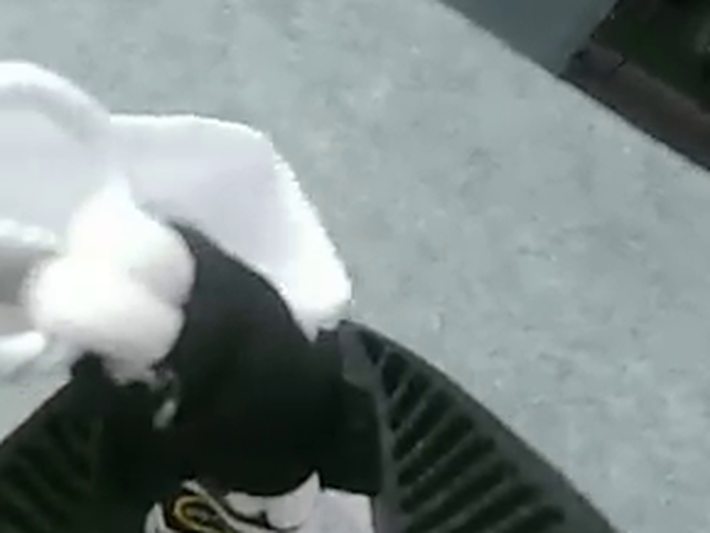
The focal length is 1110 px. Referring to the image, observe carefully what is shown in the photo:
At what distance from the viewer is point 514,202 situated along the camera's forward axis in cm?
44.1

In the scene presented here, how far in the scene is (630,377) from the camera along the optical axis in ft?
1.36

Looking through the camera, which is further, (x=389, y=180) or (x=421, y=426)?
(x=389, y=180)

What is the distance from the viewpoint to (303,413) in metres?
0.12

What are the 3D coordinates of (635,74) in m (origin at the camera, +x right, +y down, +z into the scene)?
(0.362, -0.248, 1.439)

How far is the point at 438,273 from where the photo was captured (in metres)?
0.41

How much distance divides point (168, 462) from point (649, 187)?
0.39m

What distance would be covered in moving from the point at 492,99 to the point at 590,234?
71 millimetres

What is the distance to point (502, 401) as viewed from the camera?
0.39 meters

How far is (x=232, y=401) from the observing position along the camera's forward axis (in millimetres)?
118

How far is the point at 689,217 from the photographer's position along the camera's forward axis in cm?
46.5

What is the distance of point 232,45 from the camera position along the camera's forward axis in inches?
17.31

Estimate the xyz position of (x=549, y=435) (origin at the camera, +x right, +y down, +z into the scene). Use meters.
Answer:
(0.067, 0.058, 0.390)

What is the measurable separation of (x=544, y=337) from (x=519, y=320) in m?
0.01

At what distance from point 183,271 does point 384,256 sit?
0.30 meters

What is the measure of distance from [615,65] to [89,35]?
1118 mm

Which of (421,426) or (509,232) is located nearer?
(421,426)

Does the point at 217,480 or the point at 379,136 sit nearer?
the point at 217,480

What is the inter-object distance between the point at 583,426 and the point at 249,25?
203 mm

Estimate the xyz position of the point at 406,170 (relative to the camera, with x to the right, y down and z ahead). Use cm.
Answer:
(2.0, -3.7, 43.3)

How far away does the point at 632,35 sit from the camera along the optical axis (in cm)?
147.8
